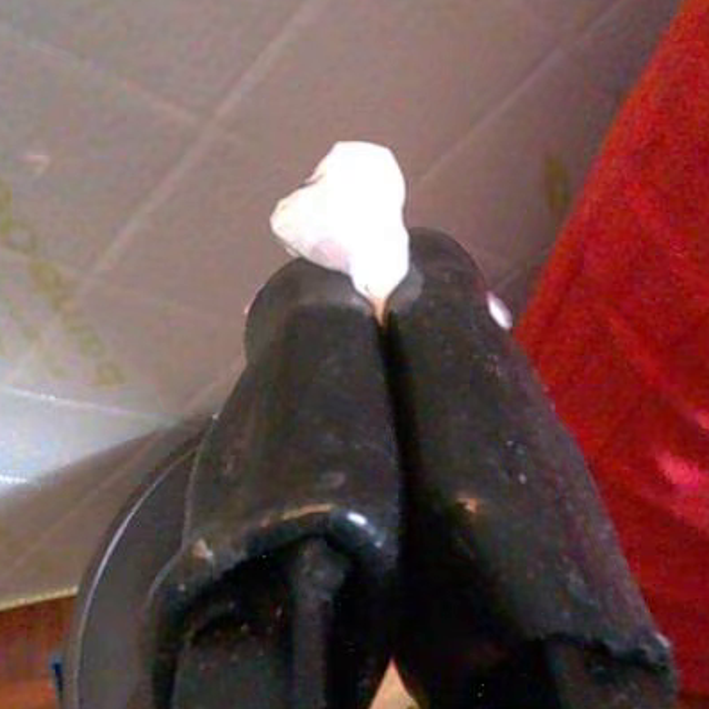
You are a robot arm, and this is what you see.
how wide the small white scrap seen at <347, 222> is?
=> That'd be about 1.4 cm.
Depth reading at the small white scrap seen at <347, 222>?
=> It's roughly 7.5 cm from the lens.
